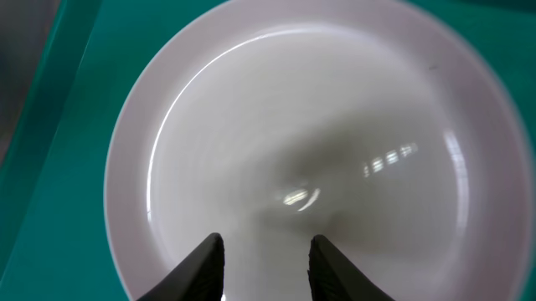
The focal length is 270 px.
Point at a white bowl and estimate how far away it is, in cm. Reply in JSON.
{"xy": [316, 121], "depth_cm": 14.0}
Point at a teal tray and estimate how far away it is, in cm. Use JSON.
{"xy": [110, 33], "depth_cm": 18.5}
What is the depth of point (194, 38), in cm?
14.5
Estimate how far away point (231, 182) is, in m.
0.15
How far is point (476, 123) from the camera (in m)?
0.11
